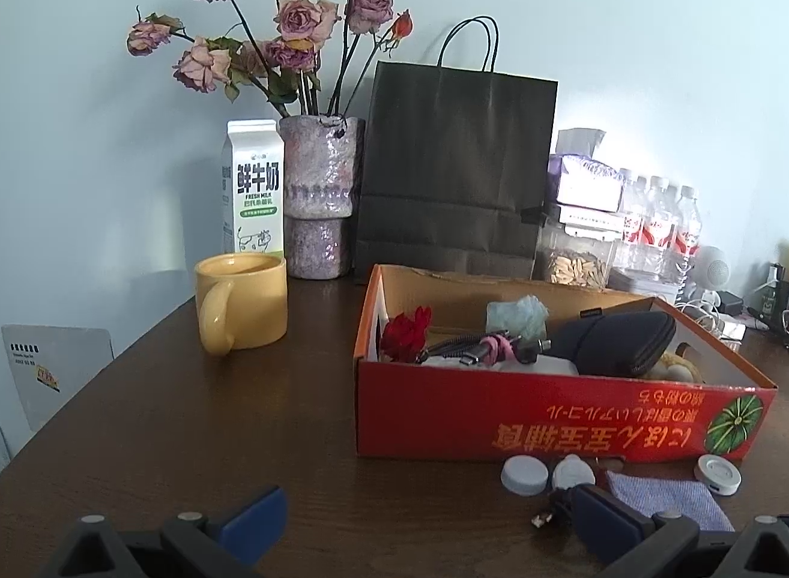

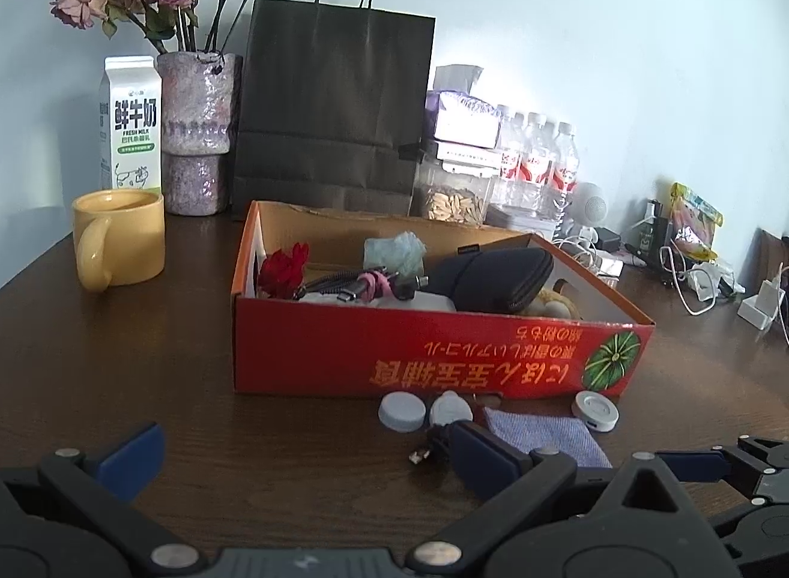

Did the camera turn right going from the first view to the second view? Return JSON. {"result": "yes"}
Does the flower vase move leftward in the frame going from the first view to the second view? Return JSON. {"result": "yes"}
